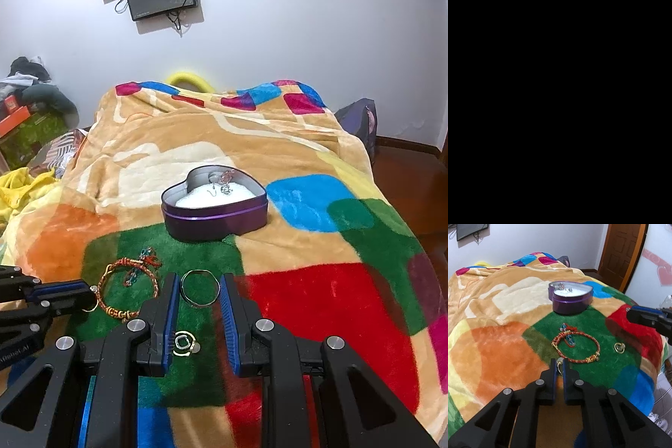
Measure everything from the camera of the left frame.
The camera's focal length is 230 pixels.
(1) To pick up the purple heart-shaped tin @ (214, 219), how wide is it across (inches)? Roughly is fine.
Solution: Approximately 4 in
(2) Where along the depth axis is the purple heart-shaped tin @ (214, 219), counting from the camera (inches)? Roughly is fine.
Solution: Approximately 8 in
